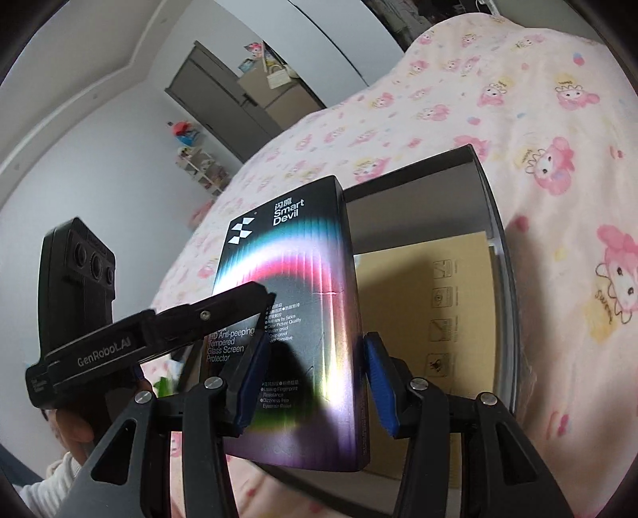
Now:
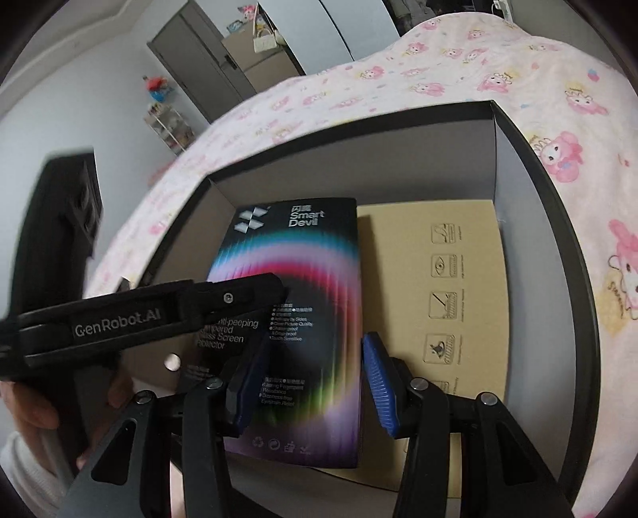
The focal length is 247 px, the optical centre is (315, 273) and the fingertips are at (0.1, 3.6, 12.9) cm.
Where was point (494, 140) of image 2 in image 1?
[480, 179]
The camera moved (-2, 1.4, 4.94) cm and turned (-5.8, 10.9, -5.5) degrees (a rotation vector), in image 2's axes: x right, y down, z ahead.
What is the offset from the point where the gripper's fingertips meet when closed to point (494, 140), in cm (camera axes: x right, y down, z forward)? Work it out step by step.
Match in image 1: (480, 179)
Lens distortion: too large to triangulate
Depth by eye ≈ 12.6 cm
Right of the camera ≈ 13.2 cm
Down from the camera ≈ -9.8 cm
From the fingertips = (right, down, depth) - fingertips = (13.2, -9.8, 12.6) - (0.1, 3.6, 12.9) = (13.1, -13.4, -0.3) cm
Between the fingers? no
